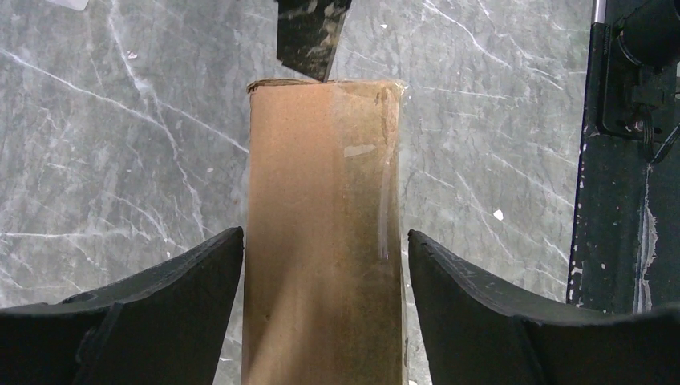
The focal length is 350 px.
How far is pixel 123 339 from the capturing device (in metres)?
0.07

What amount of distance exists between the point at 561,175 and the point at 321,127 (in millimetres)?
296

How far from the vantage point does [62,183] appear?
12.46 inches

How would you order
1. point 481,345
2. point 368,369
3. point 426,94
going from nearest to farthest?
point 481,345 → point 368,369 → point 426,94

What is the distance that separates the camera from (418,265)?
12.8 centimetres

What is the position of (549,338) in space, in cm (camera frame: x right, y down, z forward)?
(3.1, 2.1, 5.0)

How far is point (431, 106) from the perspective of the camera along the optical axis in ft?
1.11

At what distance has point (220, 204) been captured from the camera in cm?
31.8

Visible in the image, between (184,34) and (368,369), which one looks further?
(184,34)

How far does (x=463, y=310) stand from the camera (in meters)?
0.08

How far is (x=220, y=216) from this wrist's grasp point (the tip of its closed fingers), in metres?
0.20

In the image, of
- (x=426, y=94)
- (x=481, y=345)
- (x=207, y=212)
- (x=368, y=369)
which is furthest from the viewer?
(x=426, y=94)

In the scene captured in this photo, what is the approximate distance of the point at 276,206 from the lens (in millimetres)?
135

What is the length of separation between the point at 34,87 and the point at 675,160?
62.3cm

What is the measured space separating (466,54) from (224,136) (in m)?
0.25

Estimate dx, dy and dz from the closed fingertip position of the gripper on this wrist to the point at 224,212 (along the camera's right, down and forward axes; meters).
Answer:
(-0.099, -0.001, 0.168)

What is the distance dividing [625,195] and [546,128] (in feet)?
0.32

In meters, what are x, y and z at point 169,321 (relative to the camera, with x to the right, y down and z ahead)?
(-0.042, 0.031, 0.085)

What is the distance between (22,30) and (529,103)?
19.87 inches

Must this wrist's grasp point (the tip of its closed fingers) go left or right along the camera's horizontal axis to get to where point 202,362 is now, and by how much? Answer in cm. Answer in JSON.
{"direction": "left", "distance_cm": 3.6}

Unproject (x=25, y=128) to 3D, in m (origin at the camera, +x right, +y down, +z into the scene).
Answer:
(-0.296, -0.062, 0.322)

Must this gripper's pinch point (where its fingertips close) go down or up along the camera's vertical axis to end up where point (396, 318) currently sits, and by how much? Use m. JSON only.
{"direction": "down", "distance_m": 0.028}

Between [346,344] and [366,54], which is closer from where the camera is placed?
[346,344]

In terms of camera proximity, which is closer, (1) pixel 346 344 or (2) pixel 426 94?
(1) pixel 346 344

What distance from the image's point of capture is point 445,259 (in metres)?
0.11

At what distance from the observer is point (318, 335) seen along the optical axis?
0.12 meters

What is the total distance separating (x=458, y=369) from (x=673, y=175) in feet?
1.27
